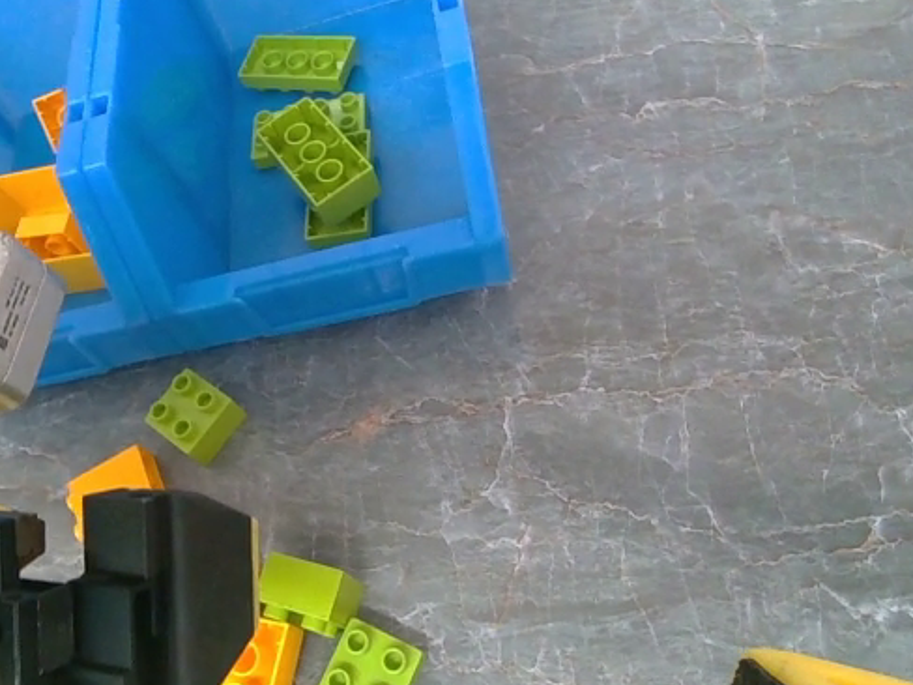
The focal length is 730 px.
Input: In photo terms, if a rope tied to the small green block near column 191, row 414 is pulled rightwards, does the small green block near column 191, row 414 move away from the centre or toward the centre?
Output: Toward the centre
Input: Going by the picture, should the small green block near column 191, row 414 be shifted left or right to make it more off-centre?
Output: Left
